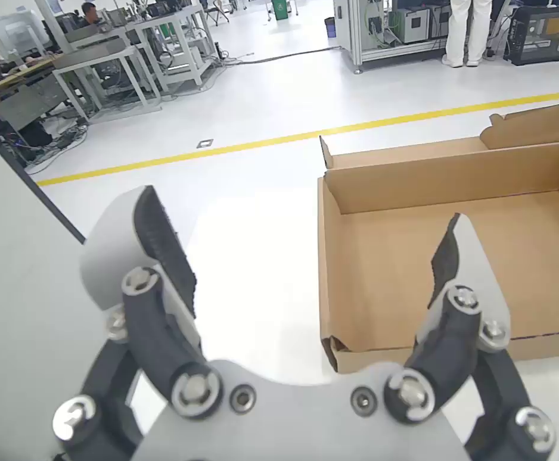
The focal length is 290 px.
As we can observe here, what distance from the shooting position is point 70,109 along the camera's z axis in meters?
3.762

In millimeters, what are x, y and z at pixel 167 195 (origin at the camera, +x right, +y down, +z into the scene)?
(-748, -233, 1935)

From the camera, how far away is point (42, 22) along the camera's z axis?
317.8cm

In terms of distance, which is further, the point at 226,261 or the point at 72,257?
the point at 72,257

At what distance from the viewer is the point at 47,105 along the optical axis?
3.199 metres

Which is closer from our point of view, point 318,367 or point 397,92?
point 318,367

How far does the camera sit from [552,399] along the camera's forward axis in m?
0.200

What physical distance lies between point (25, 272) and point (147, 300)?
1.626 feet

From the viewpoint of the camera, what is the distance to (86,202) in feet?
7.012

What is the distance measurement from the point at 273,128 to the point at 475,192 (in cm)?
208.5

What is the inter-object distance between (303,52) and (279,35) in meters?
1.058

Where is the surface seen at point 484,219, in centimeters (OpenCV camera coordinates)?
(25.4, -1.2, 33.0)

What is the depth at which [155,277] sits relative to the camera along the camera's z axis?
0.289ft

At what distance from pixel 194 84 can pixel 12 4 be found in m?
3.263

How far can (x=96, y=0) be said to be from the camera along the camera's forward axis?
3852mm

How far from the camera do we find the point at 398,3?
2.444 m

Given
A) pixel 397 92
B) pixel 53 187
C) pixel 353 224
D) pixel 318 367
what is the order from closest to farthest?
1. pixel 318 367
2. pixel 353 224
3. pixel 397 92
4. pixel 53 187

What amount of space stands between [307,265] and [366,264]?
0.240 feet

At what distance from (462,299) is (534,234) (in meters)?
0.326

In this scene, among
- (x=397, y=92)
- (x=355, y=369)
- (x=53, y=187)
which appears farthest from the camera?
(x=53, y=187)

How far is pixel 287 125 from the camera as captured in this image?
2234 millimetres

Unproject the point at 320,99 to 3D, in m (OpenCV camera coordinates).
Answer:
(0.365, -1.161, 2.409)
